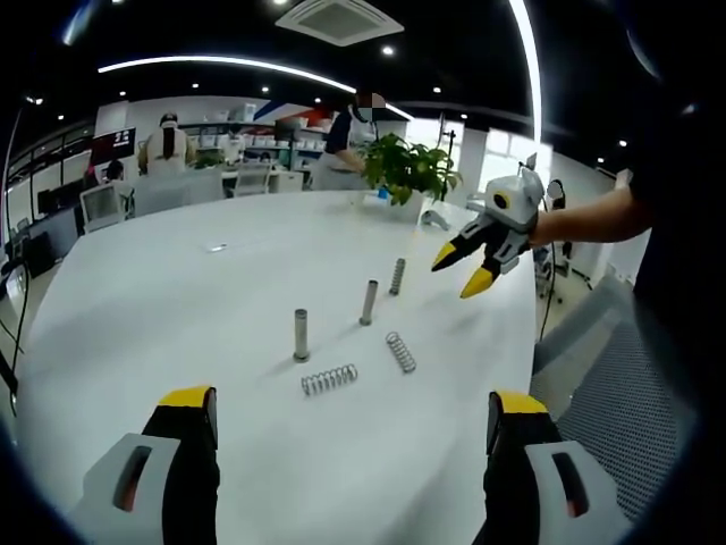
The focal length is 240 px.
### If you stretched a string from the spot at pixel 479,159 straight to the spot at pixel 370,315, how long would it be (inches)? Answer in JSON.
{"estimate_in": 215.1}

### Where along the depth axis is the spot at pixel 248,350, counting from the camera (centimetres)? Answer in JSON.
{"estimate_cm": 22.4}

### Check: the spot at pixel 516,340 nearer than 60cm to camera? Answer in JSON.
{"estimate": true}

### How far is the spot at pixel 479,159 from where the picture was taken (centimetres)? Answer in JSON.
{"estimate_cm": 429.8}

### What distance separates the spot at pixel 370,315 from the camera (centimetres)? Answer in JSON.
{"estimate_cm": 29.3}

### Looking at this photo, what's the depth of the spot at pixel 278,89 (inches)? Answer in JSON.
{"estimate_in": 146.5}

